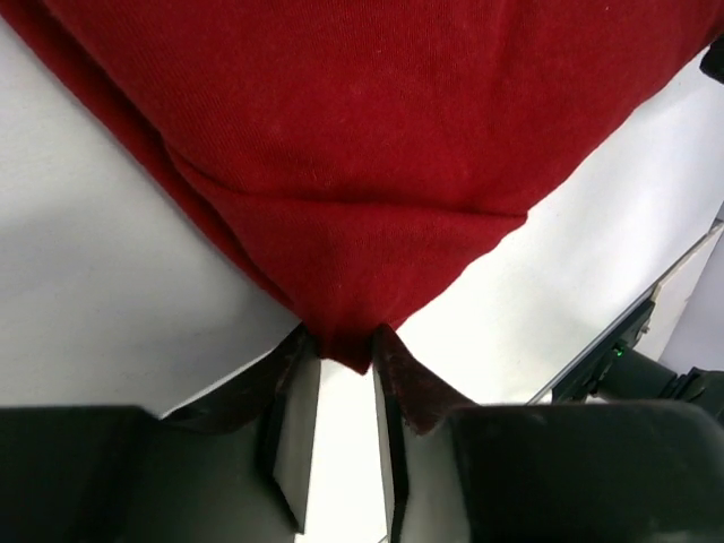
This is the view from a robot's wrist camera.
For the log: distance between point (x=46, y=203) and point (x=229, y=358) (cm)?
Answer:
It comes to 6.6 cm.
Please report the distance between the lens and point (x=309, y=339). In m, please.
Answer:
Its depth is about 0.122 m.
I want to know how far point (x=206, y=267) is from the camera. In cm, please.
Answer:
Close to 11.5 cm.
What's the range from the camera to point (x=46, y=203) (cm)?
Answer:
Around 8.5 cm.
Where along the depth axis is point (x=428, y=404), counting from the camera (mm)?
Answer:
That's 77 mm.
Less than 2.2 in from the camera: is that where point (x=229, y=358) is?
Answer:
No
